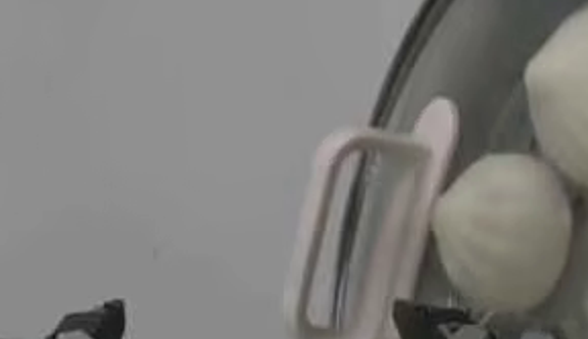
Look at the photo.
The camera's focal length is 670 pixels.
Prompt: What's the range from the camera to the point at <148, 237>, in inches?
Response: ~22.3 inches

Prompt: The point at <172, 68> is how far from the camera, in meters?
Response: ~0.565 meters

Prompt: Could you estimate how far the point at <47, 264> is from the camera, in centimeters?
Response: ~54.7 centimeters

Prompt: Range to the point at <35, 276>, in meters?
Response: ~0.545 meters

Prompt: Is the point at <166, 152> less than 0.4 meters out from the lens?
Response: no

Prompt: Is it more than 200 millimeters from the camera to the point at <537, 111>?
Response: yes

